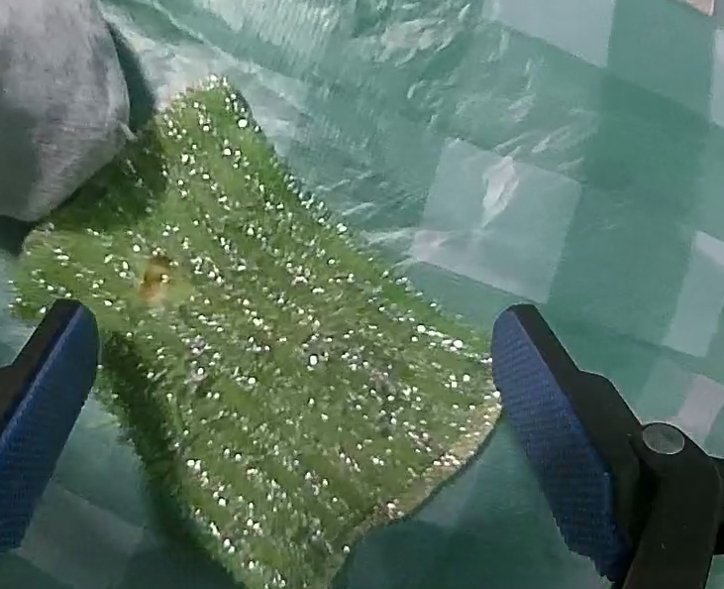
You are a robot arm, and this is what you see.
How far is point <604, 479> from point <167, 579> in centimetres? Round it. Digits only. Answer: 12
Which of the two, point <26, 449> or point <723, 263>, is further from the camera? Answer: point <723, 263>
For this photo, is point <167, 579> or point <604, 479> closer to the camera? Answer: point <604, 479>
